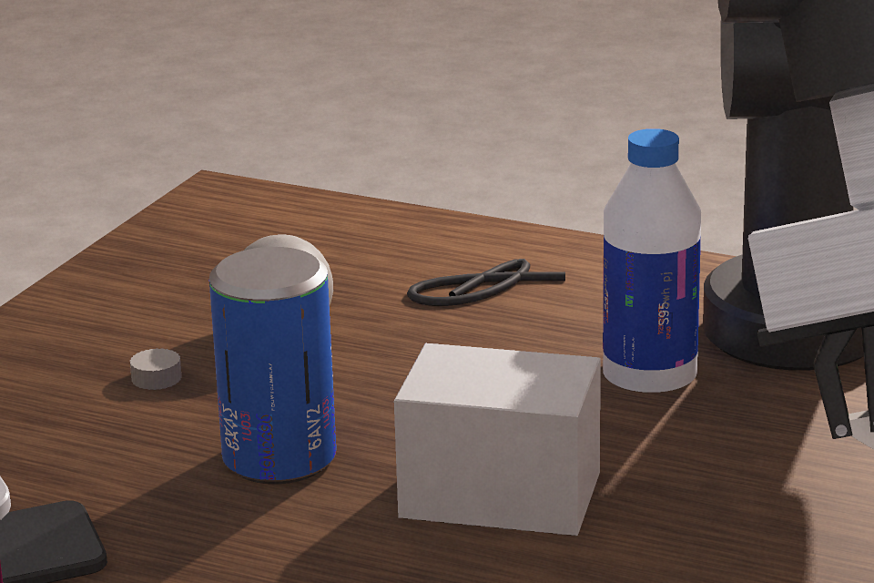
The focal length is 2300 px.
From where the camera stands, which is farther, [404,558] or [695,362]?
[695,362]

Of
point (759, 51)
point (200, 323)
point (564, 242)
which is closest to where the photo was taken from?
point (759, 51)

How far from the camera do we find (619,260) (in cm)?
137.4

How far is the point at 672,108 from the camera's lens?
12.320ft

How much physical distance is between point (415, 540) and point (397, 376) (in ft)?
0.645

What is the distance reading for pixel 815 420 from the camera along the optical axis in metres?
1.364

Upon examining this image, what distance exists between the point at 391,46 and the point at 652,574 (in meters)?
2.928

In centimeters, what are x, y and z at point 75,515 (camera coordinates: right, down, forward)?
(-19.9, 12.3, 126.9)

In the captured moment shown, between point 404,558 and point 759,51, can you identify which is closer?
point 404,558

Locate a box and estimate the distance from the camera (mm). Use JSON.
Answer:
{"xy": [498, 438], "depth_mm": 1236}

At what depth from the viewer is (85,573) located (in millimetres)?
1225

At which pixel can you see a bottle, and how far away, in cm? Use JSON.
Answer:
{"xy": [651, 271], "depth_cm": 136.7}

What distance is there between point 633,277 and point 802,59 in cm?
48.4

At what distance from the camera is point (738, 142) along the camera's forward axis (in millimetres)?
3612

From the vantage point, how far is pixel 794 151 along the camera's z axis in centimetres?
138.5

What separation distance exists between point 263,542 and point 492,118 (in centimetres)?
252.2

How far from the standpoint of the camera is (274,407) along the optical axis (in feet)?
4.217

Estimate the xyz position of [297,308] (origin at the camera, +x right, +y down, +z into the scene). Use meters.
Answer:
(-0.077, 0.009, 1.265)

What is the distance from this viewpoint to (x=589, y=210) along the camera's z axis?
3.379 m
